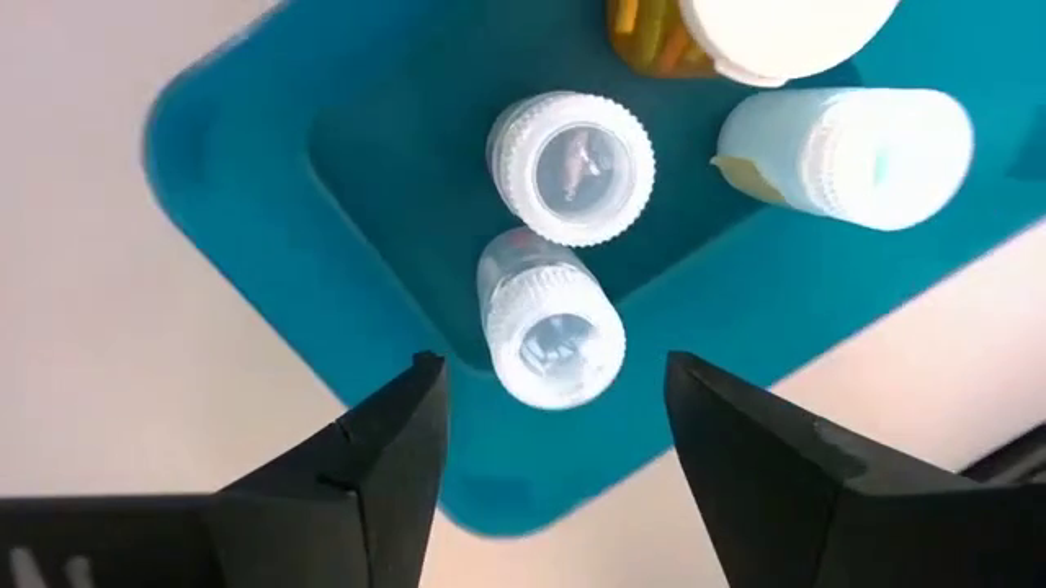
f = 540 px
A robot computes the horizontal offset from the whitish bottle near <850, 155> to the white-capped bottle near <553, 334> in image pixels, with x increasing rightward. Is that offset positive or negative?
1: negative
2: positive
1
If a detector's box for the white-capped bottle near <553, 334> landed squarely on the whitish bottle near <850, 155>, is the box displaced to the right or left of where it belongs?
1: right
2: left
1
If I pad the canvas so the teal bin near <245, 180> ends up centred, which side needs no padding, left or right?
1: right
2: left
1
